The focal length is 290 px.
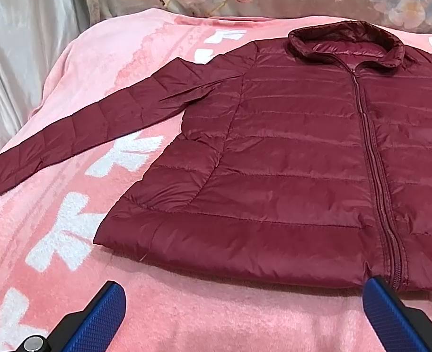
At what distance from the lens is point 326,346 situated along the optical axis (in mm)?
170

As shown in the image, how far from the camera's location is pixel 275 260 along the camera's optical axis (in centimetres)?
19.1

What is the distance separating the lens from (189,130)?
0.364m

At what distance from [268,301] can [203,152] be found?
17.4 cm

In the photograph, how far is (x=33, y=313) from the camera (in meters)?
0.232

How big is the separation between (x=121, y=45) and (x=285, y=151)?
0.515m

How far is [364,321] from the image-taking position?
0.569ft

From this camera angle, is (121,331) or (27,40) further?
(27,40)

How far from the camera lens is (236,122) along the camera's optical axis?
1.175 ft

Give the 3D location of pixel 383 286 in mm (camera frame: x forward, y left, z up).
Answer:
(86, -59, -39)

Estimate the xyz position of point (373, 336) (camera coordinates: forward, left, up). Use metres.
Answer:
(0.163, -0.111, -0.114)

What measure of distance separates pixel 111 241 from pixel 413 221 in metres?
0.261

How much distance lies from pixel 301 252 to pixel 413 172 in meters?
0.160

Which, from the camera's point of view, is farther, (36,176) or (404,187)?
(36,176)

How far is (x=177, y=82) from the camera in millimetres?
488

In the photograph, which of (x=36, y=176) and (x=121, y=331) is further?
(x=36, y=176)

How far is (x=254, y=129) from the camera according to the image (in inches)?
13.37
